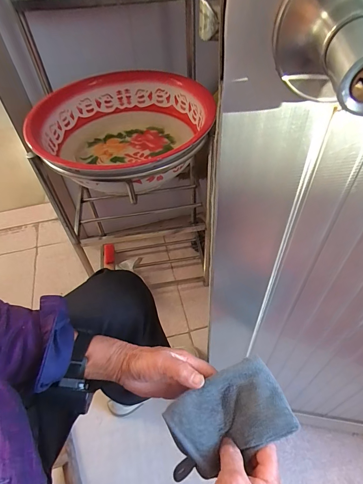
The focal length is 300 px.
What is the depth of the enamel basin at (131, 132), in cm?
67.9
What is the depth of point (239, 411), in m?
0.356
